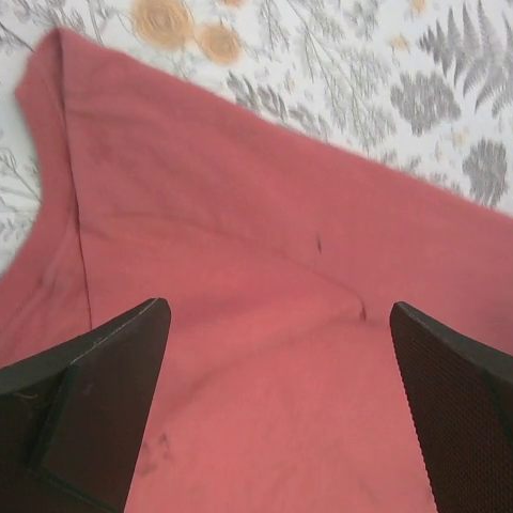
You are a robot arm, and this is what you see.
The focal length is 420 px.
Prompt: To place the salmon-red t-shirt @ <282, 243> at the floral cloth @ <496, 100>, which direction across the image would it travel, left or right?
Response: Right.

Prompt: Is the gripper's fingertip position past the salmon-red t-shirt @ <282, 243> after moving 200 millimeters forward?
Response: Yep.

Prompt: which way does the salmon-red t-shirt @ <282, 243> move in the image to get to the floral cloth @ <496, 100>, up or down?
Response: Up.

